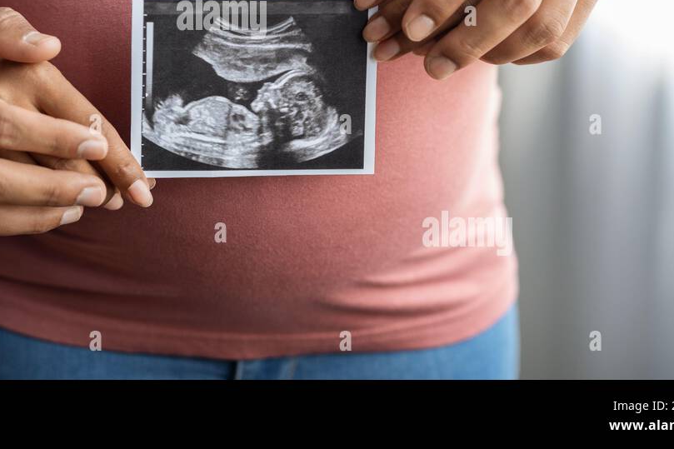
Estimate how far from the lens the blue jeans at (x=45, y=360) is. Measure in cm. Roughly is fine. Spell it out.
Sixty-seven centimetres
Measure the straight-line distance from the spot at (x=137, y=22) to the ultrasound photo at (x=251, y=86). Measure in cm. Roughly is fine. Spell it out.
Six centimetres
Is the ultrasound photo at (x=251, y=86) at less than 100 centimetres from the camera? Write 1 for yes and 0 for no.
1
